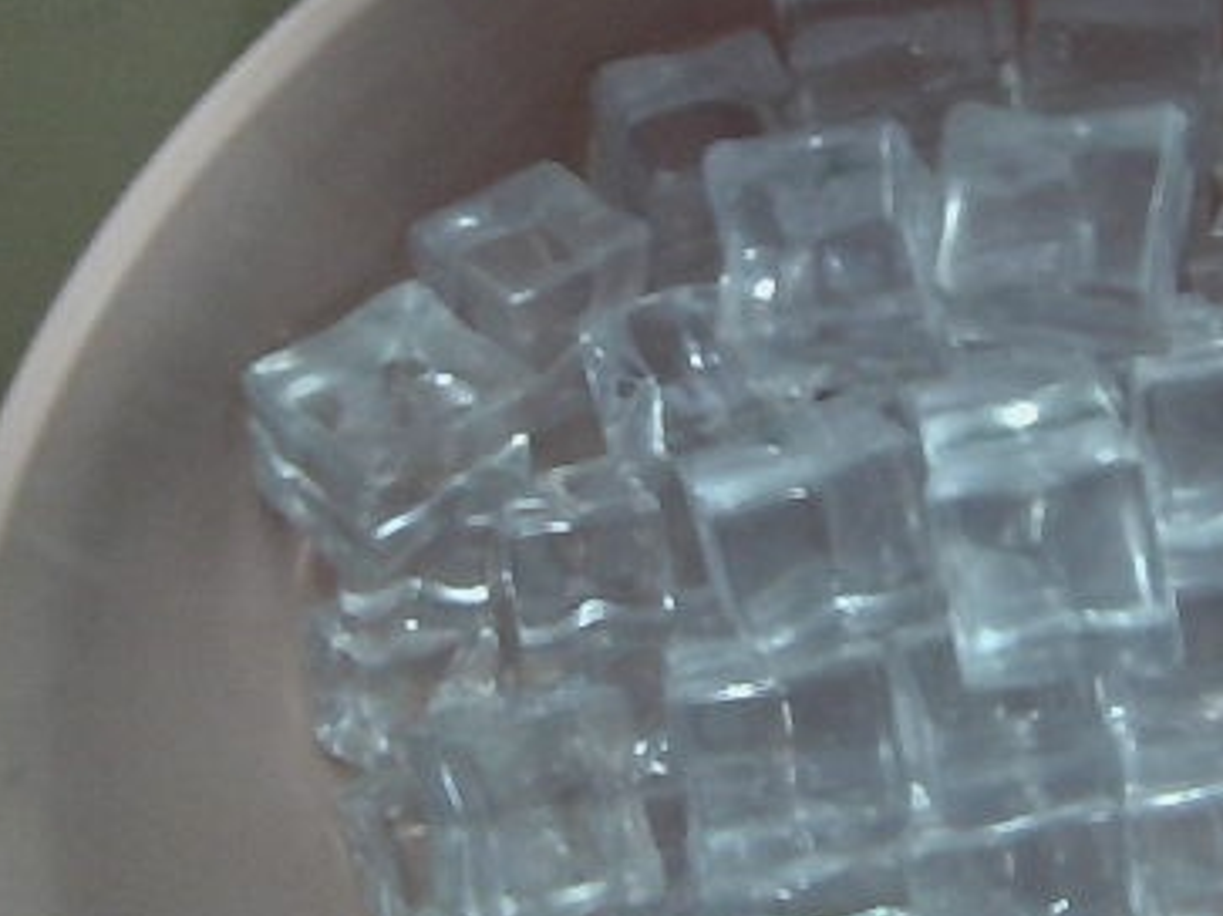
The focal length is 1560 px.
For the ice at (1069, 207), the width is 1.0in.
